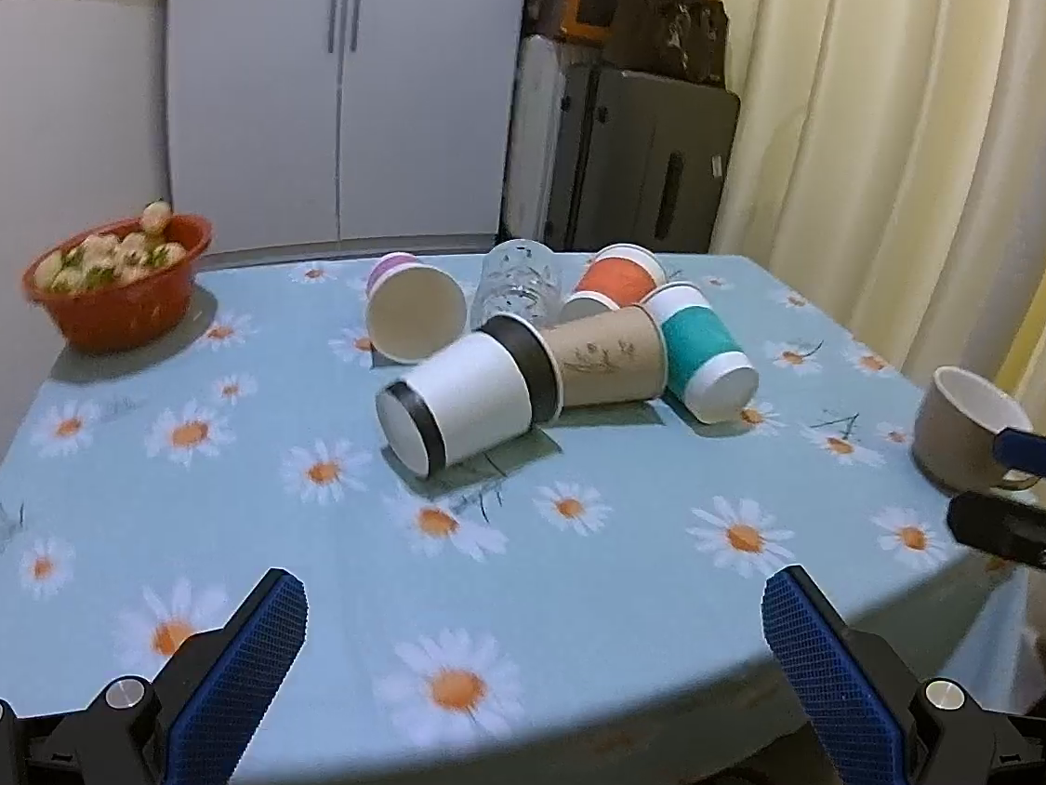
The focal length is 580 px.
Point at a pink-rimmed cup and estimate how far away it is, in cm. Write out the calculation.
Location: (413, 305)
Opposite edges: (365, 309), (467, 309)
Size in the image = 467 − 365 = 102 px
Real size ≈ 7.4 cm
Depth = focal length × real size ÷ size in the image = 580 × 7.4 ÷ 102 = 42.1 cm
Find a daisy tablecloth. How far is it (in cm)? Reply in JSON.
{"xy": [583, 565], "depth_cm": 28.7}
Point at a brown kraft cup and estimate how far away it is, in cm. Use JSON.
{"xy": [611, 356], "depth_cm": 36.6}
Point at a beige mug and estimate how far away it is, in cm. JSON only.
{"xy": [966, 431], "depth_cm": 33.3}
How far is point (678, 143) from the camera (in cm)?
122.1
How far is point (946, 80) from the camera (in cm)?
70.1
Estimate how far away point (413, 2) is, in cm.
124.5
